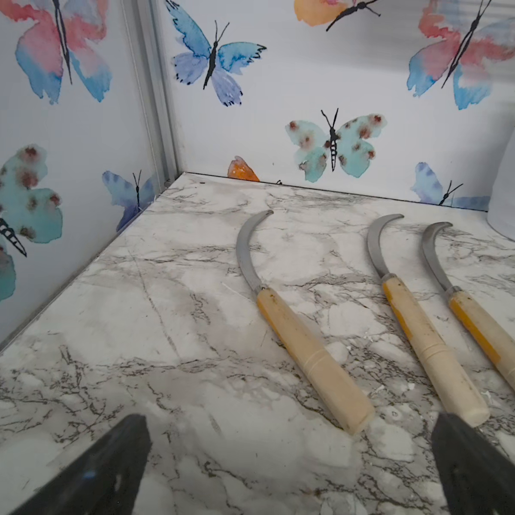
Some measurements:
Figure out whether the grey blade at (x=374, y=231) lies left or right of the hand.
right
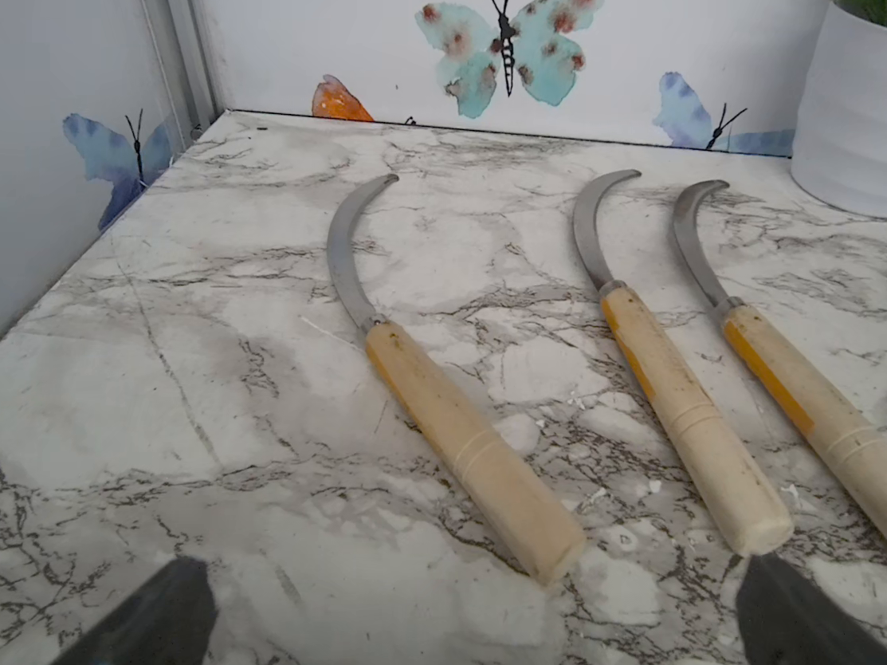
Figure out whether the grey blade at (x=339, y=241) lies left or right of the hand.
left
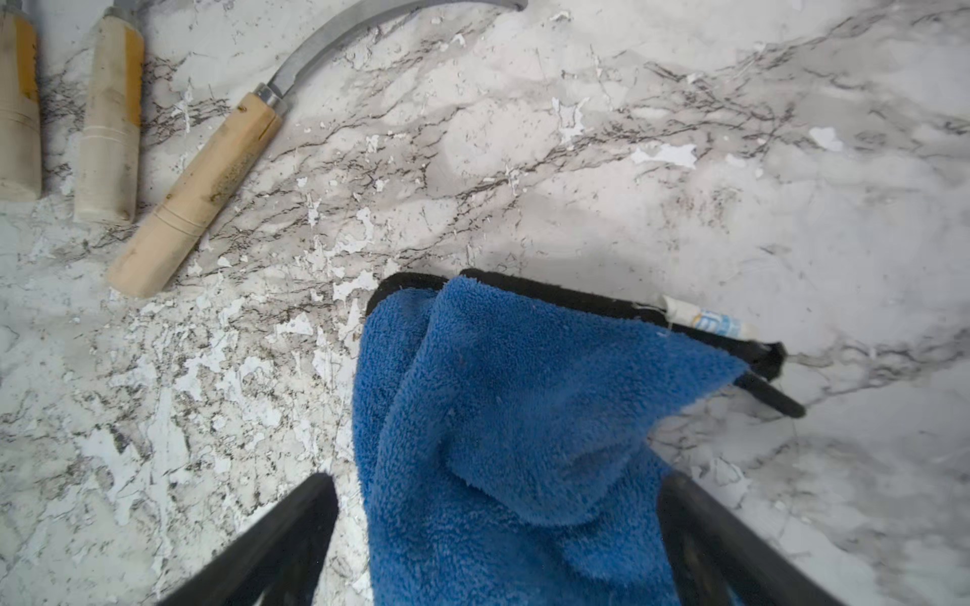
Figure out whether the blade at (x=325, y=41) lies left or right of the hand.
left
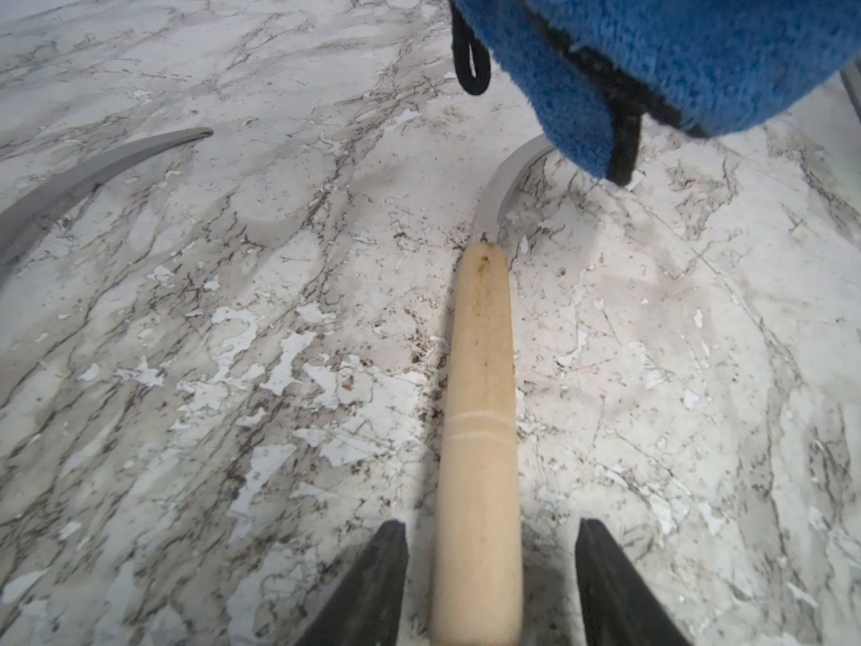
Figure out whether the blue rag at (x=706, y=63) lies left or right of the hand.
right
